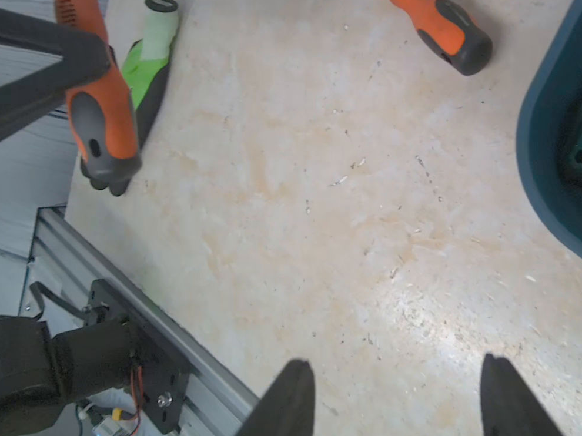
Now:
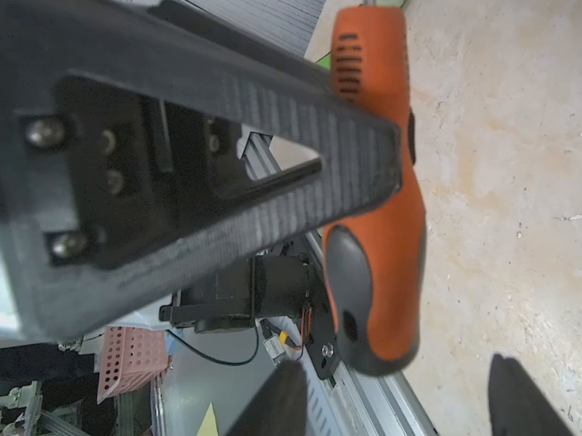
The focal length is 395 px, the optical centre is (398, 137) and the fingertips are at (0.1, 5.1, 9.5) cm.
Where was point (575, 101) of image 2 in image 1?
[325, 86]
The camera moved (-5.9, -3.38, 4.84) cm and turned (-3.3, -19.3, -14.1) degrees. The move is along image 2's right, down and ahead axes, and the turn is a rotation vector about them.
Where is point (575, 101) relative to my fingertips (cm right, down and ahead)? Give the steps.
Match in image 1: (325, 86)
Lens distortion: small
Without the rotation = (325, 86) rotated by (3.3, 19.3, 14.1) degrees = (476, 63)
Shift in x = 476 − 575 = -99 px
Pixels from centre = 476 − 398 = 78 px
Depth = (focal length × move right − pixels from centre × move ahead) / shift = (395 × (-5.9) − 78 × 4.84) / (-99) = (-2330.5 − 377.52) / (-99) = -2708.02 / (-99) = 27.4 cm
Right of the camera ≈ 12.3 cm
Down from the camera ≈ -2.3 cm
From the fingertips = (right, down, depth) − fingertips = (12.3, -2.3, 27.4) − (0.1, 5.1, 9.5) = (12.2, -7.4, 17.9) cm
Between the fingers? no
